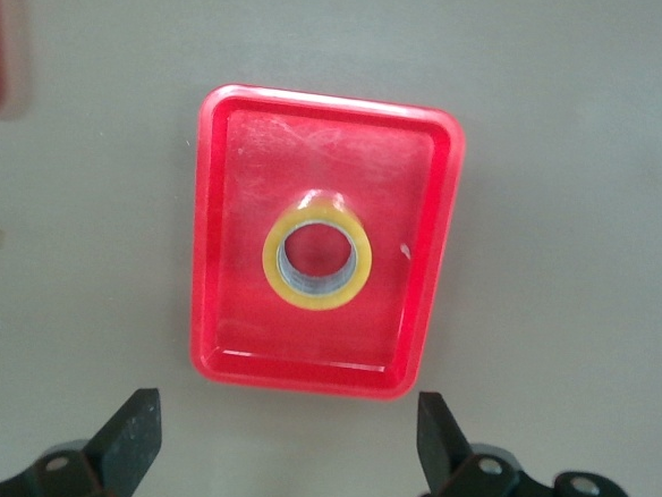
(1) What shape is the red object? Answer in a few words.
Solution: Rectangle with rounded corners
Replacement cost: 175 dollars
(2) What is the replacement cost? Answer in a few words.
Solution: 175 dollars
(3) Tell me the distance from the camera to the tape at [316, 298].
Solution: 46.2 cm
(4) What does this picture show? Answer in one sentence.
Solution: A roll of yellow tape sits in a red plastic tray on a plain grey surface, with two black gripper fingers at the bottom edge.
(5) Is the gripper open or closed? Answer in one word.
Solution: Open
